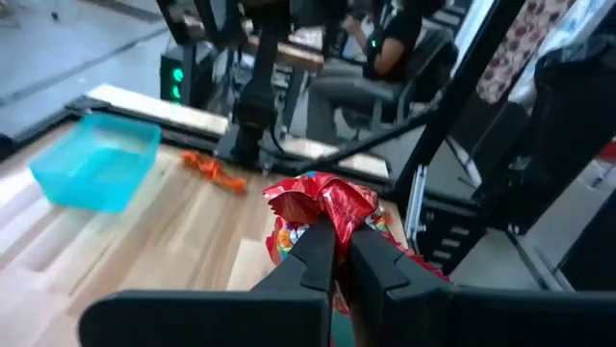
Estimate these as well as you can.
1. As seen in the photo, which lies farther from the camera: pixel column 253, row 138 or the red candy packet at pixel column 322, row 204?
pixel column 253, row 138
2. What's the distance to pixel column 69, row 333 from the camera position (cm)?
34.4
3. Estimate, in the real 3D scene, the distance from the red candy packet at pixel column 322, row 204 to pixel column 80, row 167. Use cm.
60.5
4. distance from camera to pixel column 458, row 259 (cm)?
79.3
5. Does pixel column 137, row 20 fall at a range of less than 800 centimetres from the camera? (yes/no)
yes
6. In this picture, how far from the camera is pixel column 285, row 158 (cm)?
71.3
